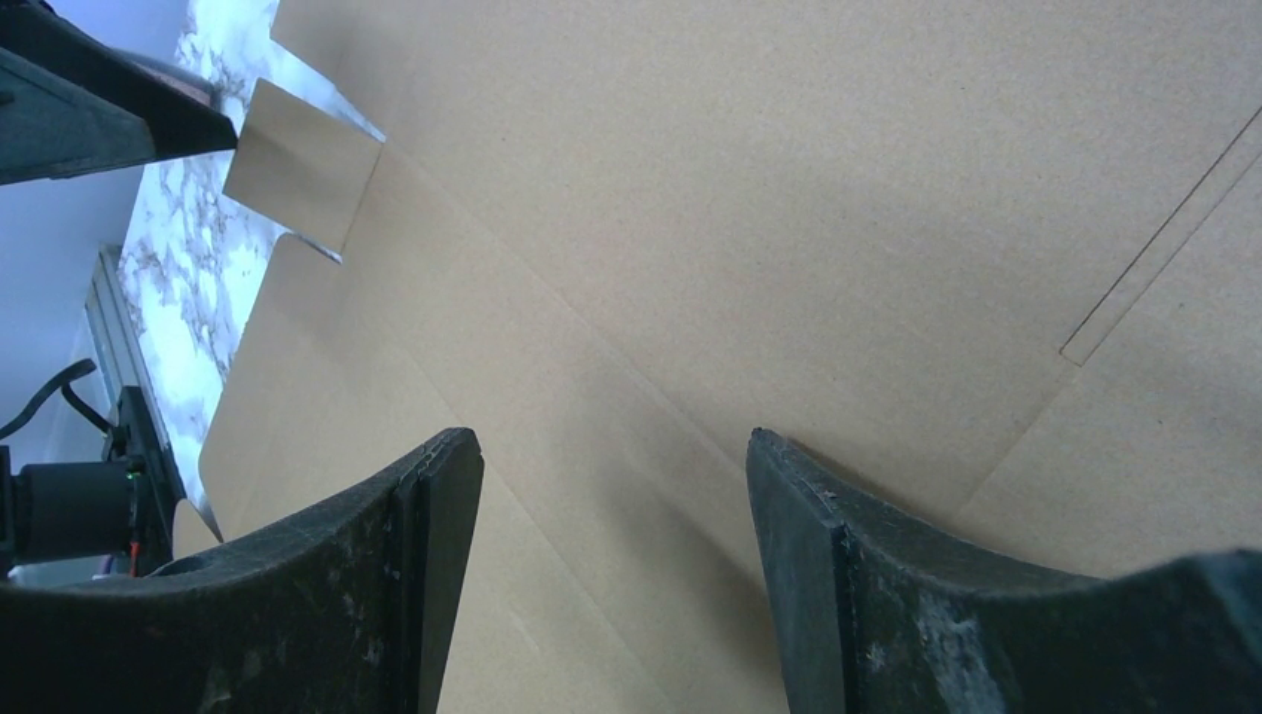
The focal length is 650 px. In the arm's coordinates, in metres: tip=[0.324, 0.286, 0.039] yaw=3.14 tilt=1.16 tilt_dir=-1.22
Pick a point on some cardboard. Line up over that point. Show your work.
Cardboard: at (304, 159)
Spot straight below the gripper: (676, 444)
Offset right in the image ≈ -0.174 m
Offset up in the image ≈ 0.126 m
Image right, in the arm's axes = (cos(yaw), sin(yaw)) = (cos(3.14), sin(3.14)) = (-1.000, 0.002)
Image up, in the arm's axes = (-sin(yaw), cos(yaw)) = (-0.002, -1.000)
Move = offset right × image right + offset up × image up = -0.174 × (-1.000, 0.002) + 0.126 × (-0.002, -1.000) = (0.174, -0.126) m
New position = tip + move = (0.324, 0.286) + (0.174, -0.126) = (0.498, 0.160) m
Length of the move = √(0.174² + (-0.126)²) = 0.215 m
Lined up already (within 0.02 m)? 0.215 ≥ 0.02, so no
